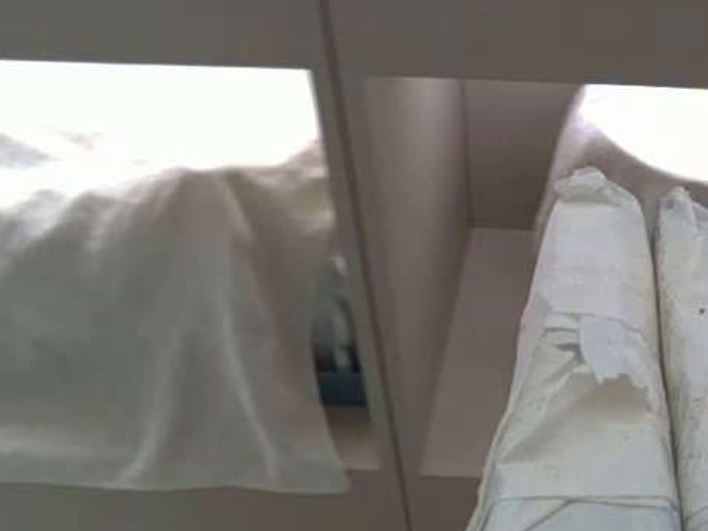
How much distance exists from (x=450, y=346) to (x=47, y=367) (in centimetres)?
35.8

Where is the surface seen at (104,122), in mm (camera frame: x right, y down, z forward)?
(-214, -127, 938)

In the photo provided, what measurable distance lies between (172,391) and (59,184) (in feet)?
0.66

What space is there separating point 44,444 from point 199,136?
0.31 m

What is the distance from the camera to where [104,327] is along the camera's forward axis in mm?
904

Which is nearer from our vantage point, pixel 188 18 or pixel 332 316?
pixel 188 18

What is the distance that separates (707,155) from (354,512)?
17.63 inches

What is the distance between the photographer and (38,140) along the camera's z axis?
0.95 m

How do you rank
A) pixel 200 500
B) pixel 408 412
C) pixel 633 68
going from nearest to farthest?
pixel 633 68, pixel 408 412, pixel 200 500

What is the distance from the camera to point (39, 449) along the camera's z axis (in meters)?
0.93

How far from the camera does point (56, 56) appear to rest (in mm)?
642

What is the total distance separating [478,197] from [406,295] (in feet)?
1.08

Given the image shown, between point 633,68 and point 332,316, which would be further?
point 332,316

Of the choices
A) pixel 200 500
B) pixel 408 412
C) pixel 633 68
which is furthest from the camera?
pixel 200 500

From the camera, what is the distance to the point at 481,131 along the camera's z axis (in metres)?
1.03

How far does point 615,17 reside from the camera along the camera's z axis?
21.14 inches

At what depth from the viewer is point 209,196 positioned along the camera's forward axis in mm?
847

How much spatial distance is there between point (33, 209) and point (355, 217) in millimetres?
349

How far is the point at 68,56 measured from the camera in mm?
640

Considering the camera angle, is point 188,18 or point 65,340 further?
point 65,340

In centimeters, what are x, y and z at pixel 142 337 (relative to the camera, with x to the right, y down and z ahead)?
(-17.5, 6.3, 89.5)

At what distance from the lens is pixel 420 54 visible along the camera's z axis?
587 mm

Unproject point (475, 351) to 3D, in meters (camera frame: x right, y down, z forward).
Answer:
(0.120, 0.083, 0.949)
